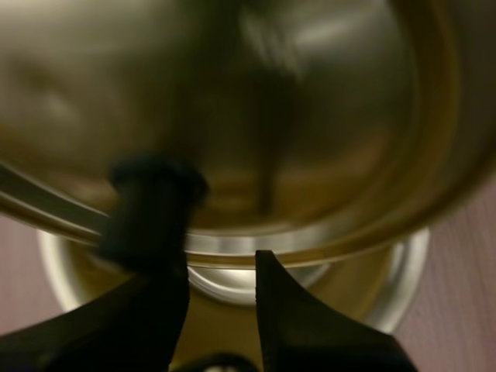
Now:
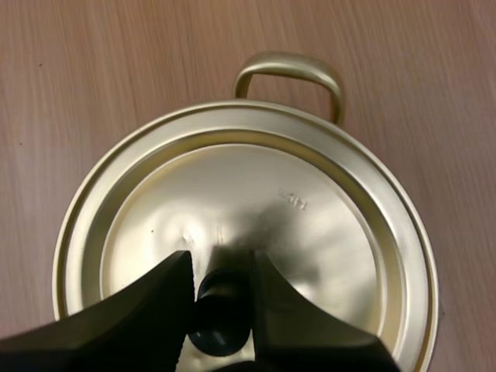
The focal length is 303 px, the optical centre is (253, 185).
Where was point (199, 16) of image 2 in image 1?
out of view
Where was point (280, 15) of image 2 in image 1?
out of view
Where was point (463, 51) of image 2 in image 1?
out of view
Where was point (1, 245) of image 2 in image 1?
out of view
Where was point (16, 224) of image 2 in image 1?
out of view
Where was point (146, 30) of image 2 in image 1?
out of view
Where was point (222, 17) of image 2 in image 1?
out of view
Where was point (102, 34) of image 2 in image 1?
out of view
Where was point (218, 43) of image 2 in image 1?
out of view
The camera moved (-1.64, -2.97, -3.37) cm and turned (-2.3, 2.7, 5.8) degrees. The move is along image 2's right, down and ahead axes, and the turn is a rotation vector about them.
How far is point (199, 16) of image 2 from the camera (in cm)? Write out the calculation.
Match in image 1: out of view, so can't triangulate
Estimated depth ≈ 22.5 cm
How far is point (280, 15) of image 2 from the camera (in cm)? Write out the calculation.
Match in image 1: out of view, so can't triangulate
Estimated depth ≈ 21.7 cm
